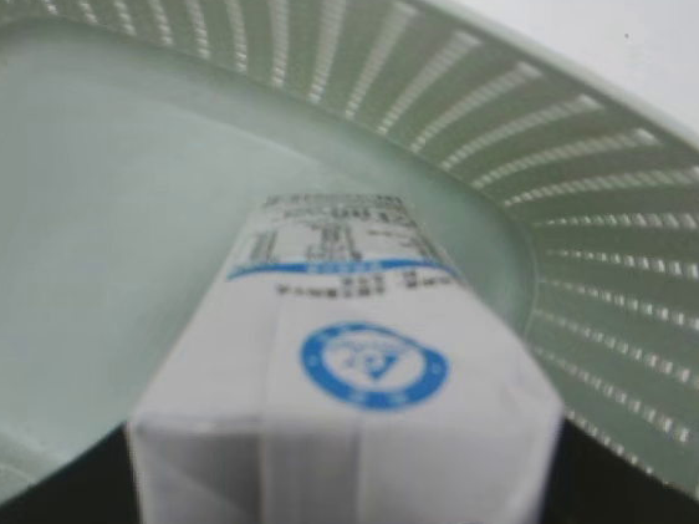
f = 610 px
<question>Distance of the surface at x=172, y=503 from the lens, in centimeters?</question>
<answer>roughly 5.9 cm</answer>
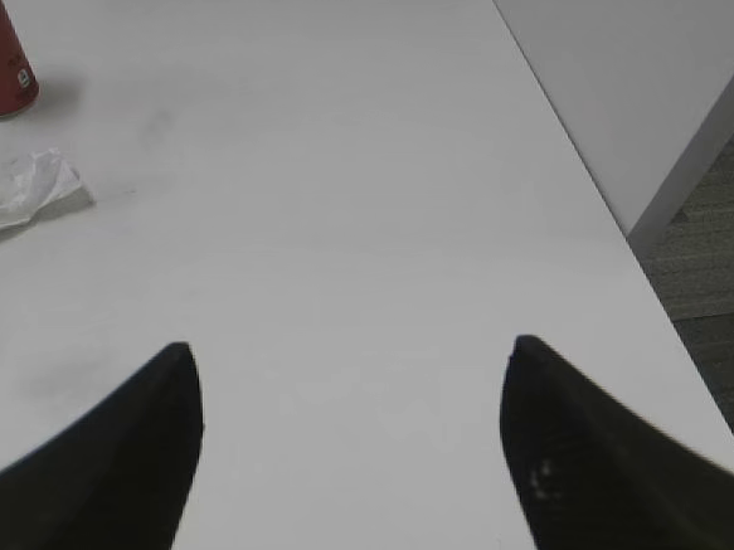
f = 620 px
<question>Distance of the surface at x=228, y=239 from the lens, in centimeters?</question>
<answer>roughly 43.4 cm</answer>
